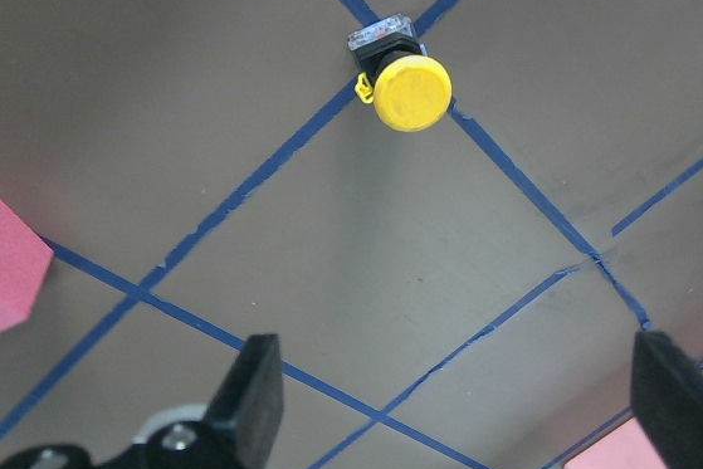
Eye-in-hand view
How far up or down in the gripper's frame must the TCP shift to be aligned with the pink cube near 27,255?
3.0 cm down
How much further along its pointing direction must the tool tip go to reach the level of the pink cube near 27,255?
17.1 cm
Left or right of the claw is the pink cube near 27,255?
Left
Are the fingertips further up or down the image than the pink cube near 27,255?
Down
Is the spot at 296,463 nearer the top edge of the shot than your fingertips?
No
